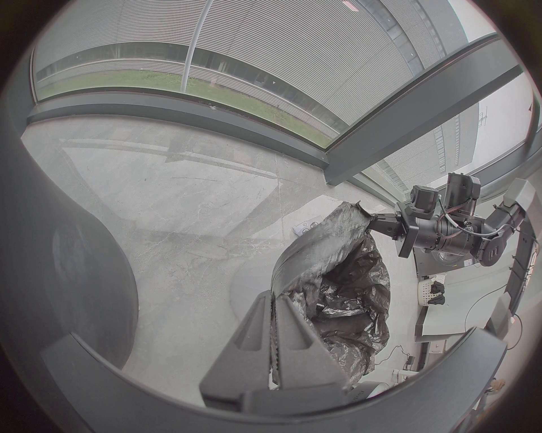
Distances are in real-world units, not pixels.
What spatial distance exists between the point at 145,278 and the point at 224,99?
54.6 cm

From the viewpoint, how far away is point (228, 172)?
0.40 meters

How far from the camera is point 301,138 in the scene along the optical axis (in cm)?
56.7

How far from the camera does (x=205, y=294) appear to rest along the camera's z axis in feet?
0.90

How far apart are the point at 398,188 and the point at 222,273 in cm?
154.6

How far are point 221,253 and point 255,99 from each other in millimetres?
487

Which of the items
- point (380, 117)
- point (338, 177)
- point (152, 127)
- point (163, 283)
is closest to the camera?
point (163, 283)

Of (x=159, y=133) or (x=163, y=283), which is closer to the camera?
(x=163, y=283)

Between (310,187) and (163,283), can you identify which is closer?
(163,283)

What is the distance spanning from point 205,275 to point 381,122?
73.1cm

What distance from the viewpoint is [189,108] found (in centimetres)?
34.4

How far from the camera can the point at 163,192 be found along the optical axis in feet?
0.96

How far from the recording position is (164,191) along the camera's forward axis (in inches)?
11.60

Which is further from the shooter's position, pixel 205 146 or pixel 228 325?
pixel 205 146

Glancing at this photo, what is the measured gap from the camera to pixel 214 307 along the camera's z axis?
27.2 centimetres

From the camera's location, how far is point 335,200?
2.063ft

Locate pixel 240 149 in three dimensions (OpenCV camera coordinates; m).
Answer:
(-0.100, -0.222, 0.447)

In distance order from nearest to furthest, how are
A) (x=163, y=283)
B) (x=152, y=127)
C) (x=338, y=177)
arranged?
(x=163, y=283) → (x=152, y=127) → (x=338, y=177)

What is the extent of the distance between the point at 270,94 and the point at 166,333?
69.2 centimetres

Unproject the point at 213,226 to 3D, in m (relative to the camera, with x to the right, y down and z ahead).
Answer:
(-0.135, 0.023, 0.331)

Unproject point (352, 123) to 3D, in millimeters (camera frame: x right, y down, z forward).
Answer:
(339, -388, 495)

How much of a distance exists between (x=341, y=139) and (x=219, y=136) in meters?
0.50

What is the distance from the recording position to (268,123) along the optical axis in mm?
489
